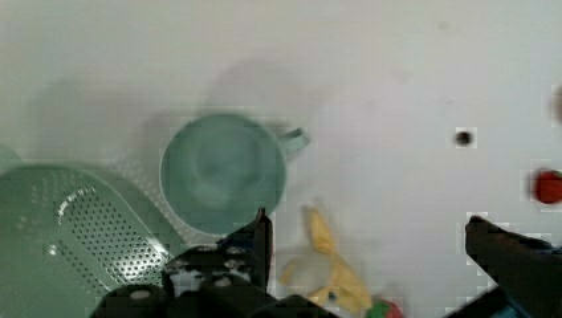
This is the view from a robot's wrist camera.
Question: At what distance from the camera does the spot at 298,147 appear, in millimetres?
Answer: approximately 463 mm

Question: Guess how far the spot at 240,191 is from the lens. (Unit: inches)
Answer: approximately 17.6 in

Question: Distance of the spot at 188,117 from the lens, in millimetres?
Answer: approximately 473 mm

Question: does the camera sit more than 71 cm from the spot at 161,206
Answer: nope

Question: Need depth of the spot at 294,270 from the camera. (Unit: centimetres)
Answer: approximately 45.0 cm

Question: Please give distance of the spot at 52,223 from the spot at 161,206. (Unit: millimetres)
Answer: approximately 114 mm

